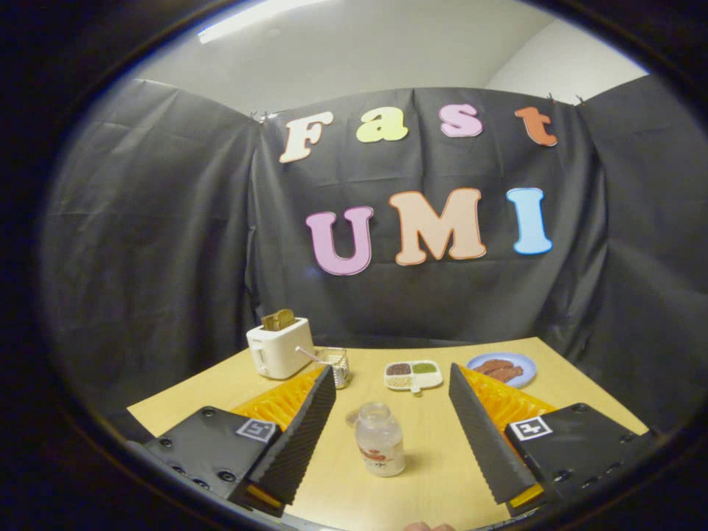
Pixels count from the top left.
| the blue plate distance from viewpoint (centimeters) | 43.7 |
| estimated 3D distance, pixel (458,181) to pixel (594,324) (centimeters) | 92.0 |
| pixel (284,347) depth estimate (centimeters) | 64.9 |
| white divided dish visible | yes |
| pixel of the white toaster | (279,348) |
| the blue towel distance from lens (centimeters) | not in the image |
